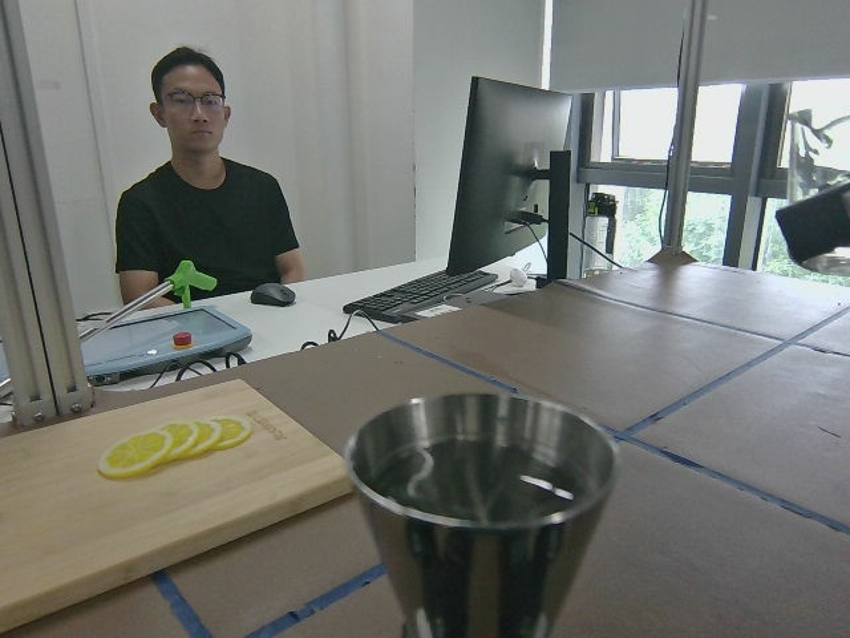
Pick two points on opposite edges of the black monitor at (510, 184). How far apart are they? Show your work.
Physical size: about 31.9 cm
Endpoints: (506, 256), (516, 83)
Size in the image = sqrt((516 - 506)^2 + (256 - 83)^2) = 173 px
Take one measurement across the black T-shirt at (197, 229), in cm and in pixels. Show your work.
Physical size: about 45.8 cm
Endpoints: (115, 233), (290, 225)
Size in the image = sqrt((290 - 115)^2 + (233 - 225)^2) = 175 px
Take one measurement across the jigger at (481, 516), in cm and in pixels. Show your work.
Physical size: about 5.3 cm
Endpoints: (365, 516), (598, 516)
Size in the image = 598 - 365 = 233 px
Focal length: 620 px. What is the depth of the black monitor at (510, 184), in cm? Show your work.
Distance from the camera = focal length * physical size / size in the image = 620 * 31.9 / 173 = 114.3 cm
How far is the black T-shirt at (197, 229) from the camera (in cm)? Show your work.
Distance from the camera = focal length * physical size / size in the image = 620 * 45.8 / 175 = 162.3 cm
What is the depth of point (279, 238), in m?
1.780
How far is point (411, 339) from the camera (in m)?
0.841
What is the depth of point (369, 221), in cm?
265.4
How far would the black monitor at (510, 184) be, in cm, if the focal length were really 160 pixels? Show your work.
Distance from the camera = focal length * physical size / size in the image = 160 * 31.9 / 173 = 29.5 cm
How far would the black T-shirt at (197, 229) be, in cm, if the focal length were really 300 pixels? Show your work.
Distance from the camera = focal length * physical size / size in the image = 300 * 45.8 / 175 = 78.5 cm
